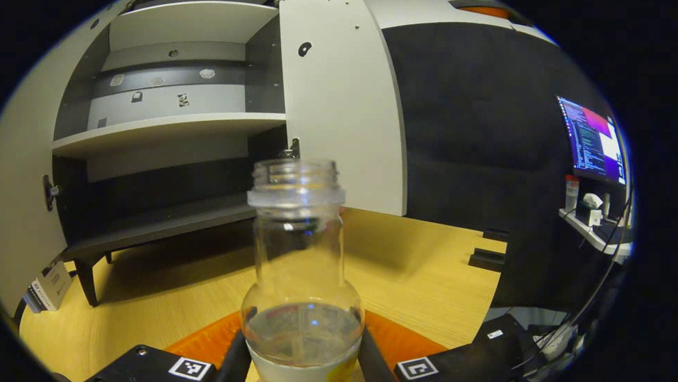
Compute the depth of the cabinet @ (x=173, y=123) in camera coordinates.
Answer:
0.260 m.
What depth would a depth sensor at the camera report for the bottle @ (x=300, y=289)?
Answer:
0.082 m.
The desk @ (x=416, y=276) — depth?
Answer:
0.359 m.
